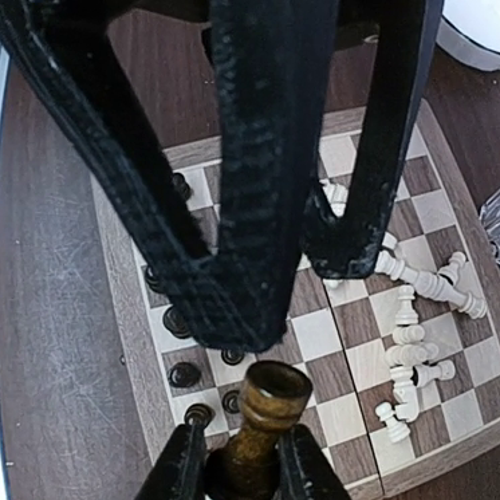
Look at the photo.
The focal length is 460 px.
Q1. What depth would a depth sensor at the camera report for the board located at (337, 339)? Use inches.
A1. It's roughly 11.5 inches from the lens.

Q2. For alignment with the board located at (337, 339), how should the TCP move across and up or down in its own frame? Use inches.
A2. Move the gripper 2.6 inches right and 4.5 inches down.

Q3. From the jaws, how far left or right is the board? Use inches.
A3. 2.6 inches right, roughly.

